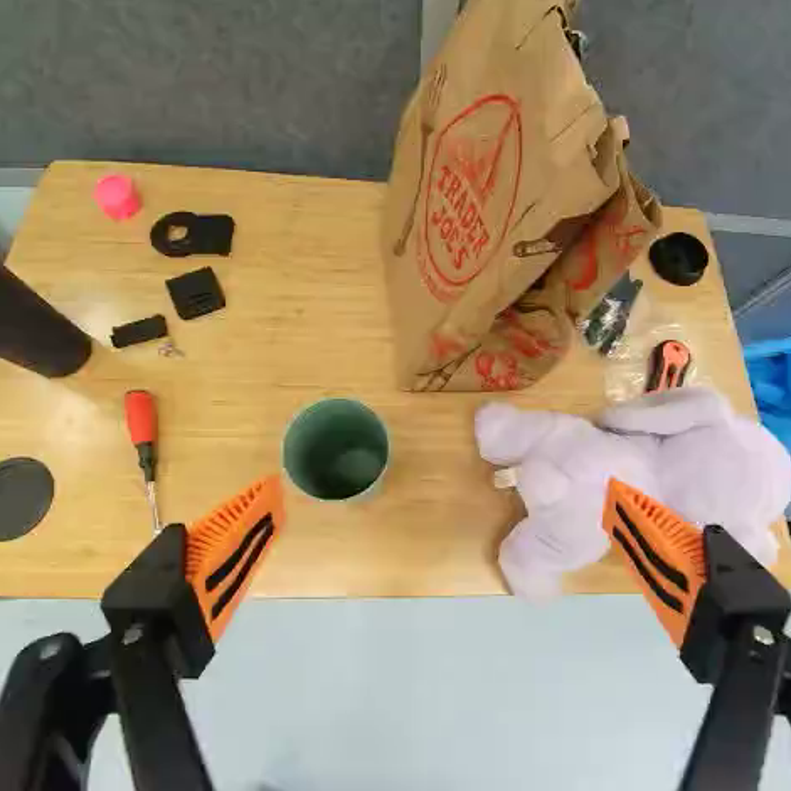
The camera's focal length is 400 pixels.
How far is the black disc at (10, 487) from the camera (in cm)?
45.9
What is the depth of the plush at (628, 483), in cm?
35.1
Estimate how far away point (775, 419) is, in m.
0.954
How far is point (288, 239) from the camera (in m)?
0.596
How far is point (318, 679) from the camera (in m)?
1.017
